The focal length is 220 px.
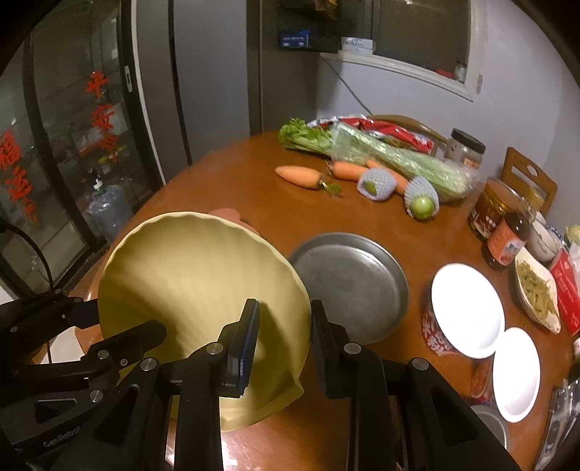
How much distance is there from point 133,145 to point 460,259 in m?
1.929

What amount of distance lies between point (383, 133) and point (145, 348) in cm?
49.6

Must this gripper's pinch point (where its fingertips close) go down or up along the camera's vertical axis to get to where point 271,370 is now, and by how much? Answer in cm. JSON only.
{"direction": "down", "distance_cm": 3.9}

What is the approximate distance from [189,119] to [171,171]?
0.542 metres

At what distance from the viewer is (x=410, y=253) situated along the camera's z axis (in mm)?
276

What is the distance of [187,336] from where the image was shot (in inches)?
5.40

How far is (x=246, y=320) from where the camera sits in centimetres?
9.8

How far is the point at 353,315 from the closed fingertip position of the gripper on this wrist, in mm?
114

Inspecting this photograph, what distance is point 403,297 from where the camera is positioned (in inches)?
8.55

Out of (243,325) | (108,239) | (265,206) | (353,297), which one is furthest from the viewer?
(108,239)

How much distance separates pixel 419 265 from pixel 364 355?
243 millimetres

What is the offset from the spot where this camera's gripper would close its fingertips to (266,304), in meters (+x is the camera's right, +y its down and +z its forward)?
(-0.012, -0.004, -0.004)

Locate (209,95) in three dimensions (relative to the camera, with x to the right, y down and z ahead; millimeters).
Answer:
(-340, -672, 780)

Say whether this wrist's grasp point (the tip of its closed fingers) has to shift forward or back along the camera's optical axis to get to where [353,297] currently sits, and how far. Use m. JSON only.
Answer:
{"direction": "forward", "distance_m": 0.100}

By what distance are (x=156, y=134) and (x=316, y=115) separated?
107.8 cm

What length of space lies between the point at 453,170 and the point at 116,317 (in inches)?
19.96

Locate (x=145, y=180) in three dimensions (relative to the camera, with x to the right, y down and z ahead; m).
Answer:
(-1.170, -0.553, 1.524)

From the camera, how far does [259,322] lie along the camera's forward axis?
4.38 inches

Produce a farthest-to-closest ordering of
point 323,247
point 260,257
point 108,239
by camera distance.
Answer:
point 108,239 > point 323,247 > point 260,257

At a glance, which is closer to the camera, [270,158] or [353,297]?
[353,297]

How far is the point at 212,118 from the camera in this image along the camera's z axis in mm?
867

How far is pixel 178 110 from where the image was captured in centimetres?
92.9

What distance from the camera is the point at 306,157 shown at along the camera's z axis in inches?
17.69

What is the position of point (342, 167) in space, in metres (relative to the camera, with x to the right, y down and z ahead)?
(0.099, -0.142, 0.370)

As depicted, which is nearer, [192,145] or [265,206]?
[265,206]

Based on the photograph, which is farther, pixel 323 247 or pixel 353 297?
pixel 323 247

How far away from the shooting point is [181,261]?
0.424 feet
